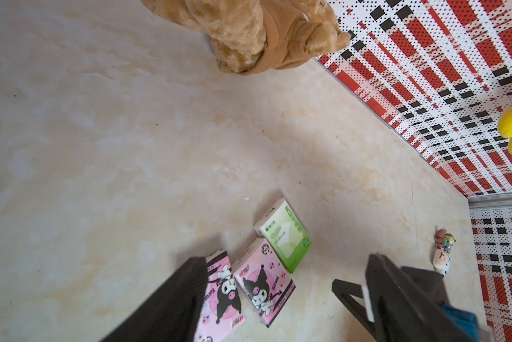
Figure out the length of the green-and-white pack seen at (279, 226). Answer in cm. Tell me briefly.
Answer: Physically, the green-and-white pack seen at (279, 226) is about 7.7 cm in length.
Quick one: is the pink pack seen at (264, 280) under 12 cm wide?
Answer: Yes.
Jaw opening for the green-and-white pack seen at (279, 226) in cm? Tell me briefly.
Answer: The breadth of the green-and-white pack seen at (279, 226) is about 4.9 cm.
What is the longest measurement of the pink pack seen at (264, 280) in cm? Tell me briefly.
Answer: The estimated length of the pink pack seen at (264, 280) is 7.6 cm.
